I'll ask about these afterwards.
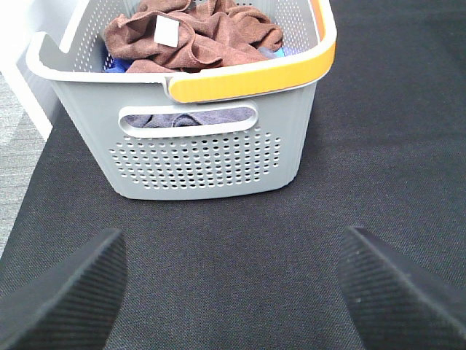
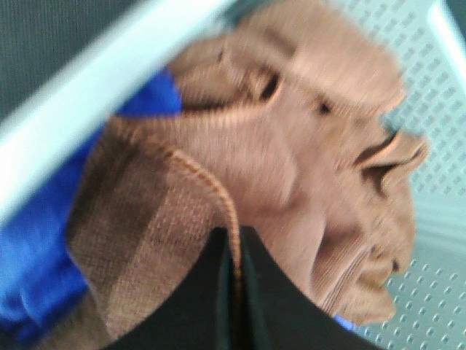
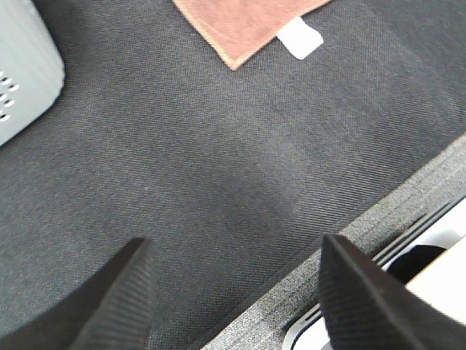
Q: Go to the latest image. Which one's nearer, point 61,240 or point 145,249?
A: point 145,249
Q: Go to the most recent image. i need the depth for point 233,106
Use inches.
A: 13.4 inches
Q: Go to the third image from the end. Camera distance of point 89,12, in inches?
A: 17.3 inches
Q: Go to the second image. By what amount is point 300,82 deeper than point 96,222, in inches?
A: 2.1 inches
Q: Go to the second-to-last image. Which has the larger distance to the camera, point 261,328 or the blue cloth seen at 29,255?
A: the blue cloth seen at 29,255
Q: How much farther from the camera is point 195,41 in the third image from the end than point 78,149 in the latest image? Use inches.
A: 4.3 inches
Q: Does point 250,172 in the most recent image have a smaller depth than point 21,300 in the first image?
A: nope
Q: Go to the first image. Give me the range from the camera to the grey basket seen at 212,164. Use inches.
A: 14.5 inches
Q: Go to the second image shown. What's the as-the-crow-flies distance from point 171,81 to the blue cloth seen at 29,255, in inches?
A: 4.0 inches
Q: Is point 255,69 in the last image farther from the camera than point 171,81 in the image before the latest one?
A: yep
